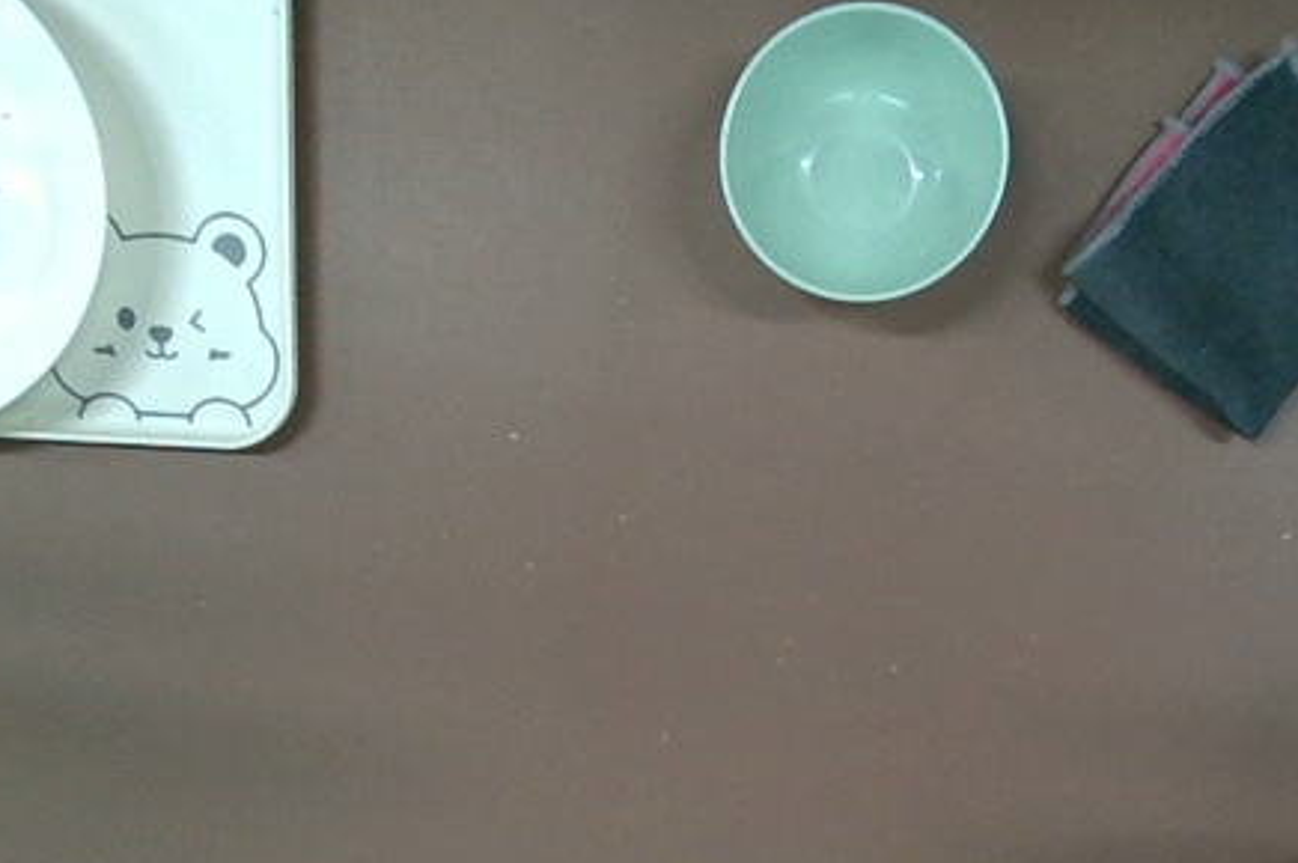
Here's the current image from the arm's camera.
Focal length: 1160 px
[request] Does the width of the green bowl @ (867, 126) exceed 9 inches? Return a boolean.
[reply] false
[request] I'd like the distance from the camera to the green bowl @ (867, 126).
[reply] 51.4 centimeters
